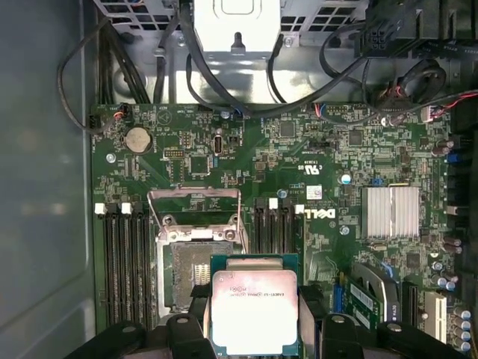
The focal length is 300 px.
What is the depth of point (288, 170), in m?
0.252
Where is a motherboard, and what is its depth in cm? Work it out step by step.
Pixel: (340, 196)
Endpoints: (94, 215), (446, 227)
Span in the image = √((446 − 94)² + (227 − 215)²) = 352 px
Real span ≈ 30.0 cm
Distance from the camera = focal length × real span / span in the image = 300 × 30.0 / 352 = 25.6 cm
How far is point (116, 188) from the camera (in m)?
0.247
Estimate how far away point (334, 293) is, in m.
0.254
